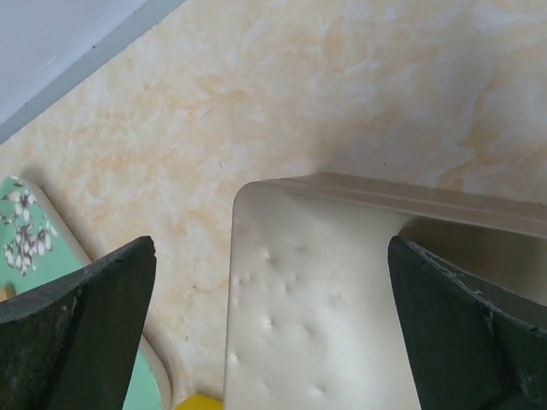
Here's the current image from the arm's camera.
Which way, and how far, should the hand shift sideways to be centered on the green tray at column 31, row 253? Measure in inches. left by 10.7
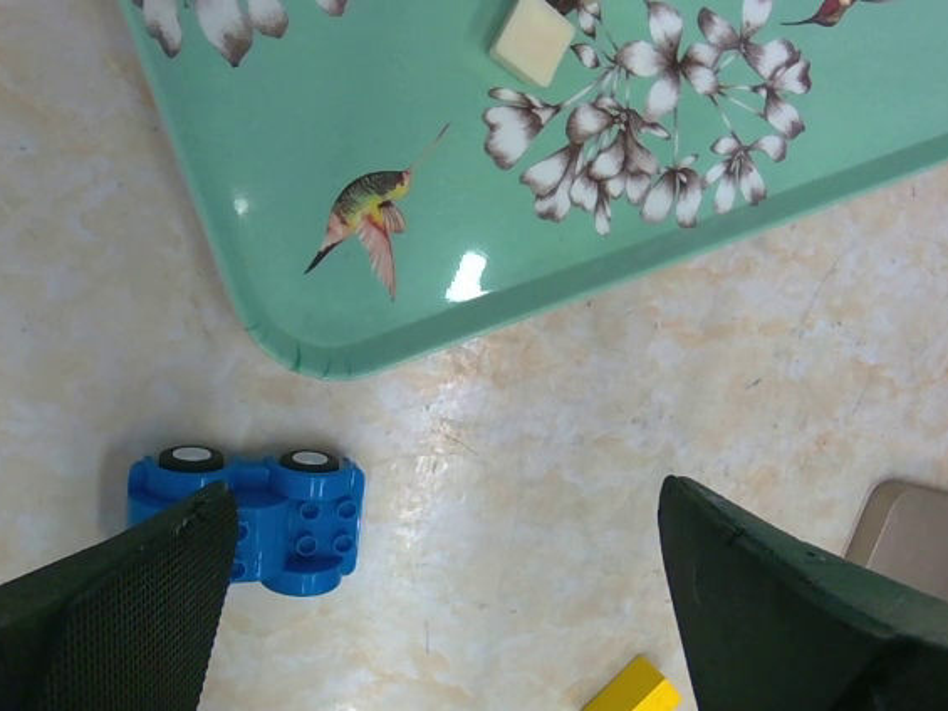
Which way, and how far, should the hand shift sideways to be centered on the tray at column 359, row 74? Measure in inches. left by 1.4
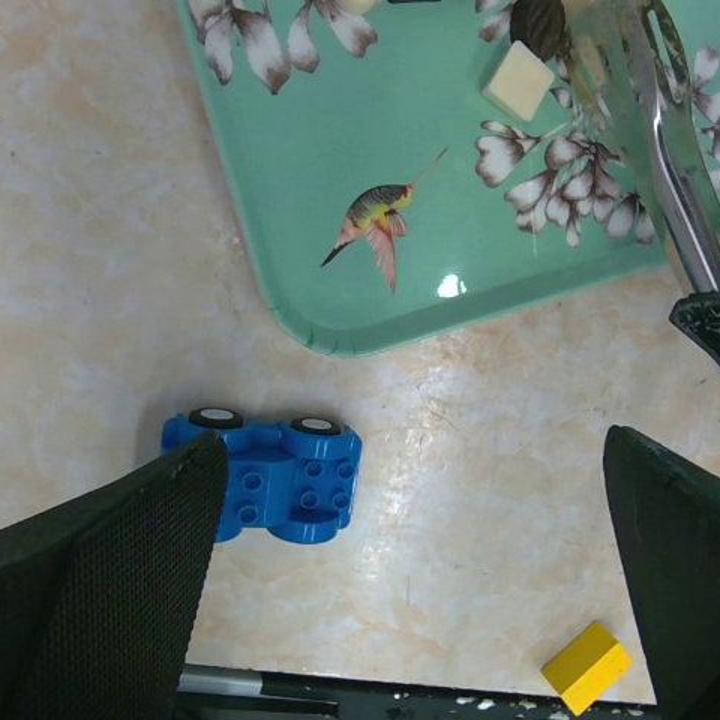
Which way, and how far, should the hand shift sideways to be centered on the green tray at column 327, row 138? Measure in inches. left by 1.6
